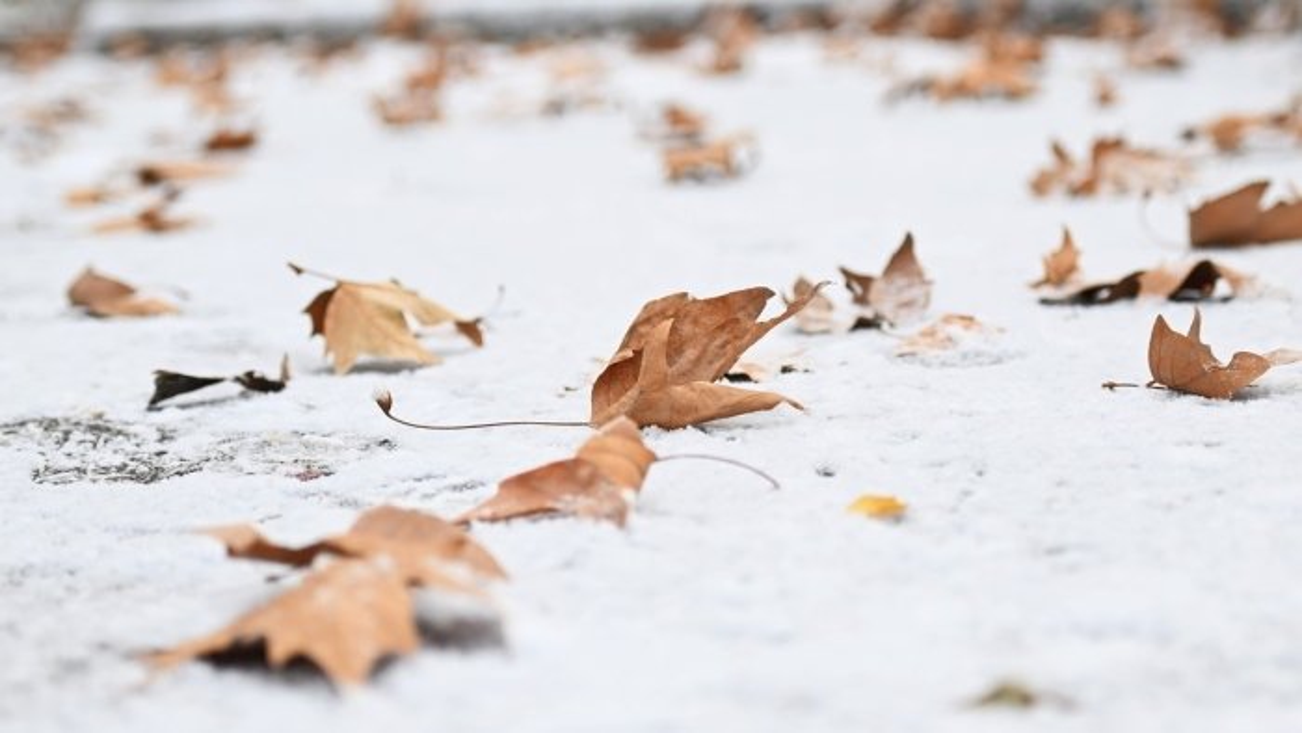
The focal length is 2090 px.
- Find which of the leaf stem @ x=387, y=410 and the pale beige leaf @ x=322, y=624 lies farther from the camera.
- The leaf stem
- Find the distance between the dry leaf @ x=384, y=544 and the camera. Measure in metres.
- 0.925 metres
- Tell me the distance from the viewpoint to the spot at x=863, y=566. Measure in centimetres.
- 94.7 centimetres
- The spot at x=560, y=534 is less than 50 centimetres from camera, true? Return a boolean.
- False
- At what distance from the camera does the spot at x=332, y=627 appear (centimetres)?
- 85.6 centimetres
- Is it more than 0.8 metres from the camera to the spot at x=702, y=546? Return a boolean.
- True
